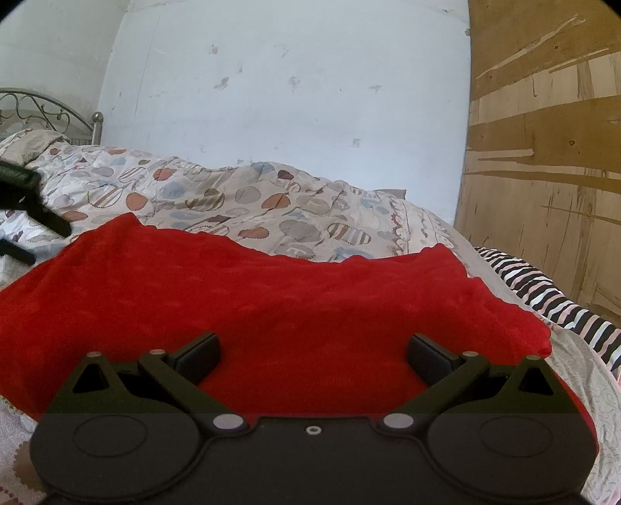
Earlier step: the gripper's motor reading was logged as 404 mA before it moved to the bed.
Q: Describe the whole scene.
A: A black gripper is in front of a red cloth lying on a bed with patterned bedding. Behind the bed is a pale wall with scuffed patches, with part of a metal headboard on the left. A brown, wood-like surface with worn streaks stands on the right.
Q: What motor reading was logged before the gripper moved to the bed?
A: 404 mA
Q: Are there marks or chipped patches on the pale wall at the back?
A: Yes, several.
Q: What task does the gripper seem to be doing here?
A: It seems to be handling or folding a piece of fabric on a bed.
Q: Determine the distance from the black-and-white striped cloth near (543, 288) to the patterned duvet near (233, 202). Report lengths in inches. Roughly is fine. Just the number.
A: 26
